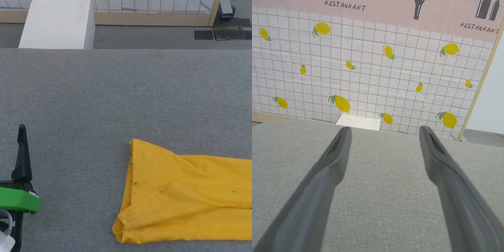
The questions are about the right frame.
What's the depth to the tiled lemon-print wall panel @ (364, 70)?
Estimated at 82.6 centimeters.
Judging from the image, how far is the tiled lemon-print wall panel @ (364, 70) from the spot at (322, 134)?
Around 52.9 centimeters.
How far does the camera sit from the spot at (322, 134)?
Estimated at 38.9 centimeters.
